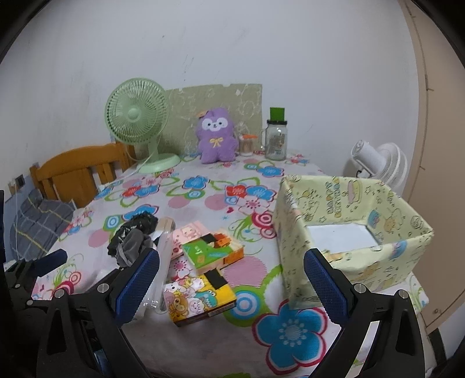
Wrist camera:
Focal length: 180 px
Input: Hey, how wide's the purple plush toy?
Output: 124 mm.
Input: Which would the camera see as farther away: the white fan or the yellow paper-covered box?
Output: The white fan.
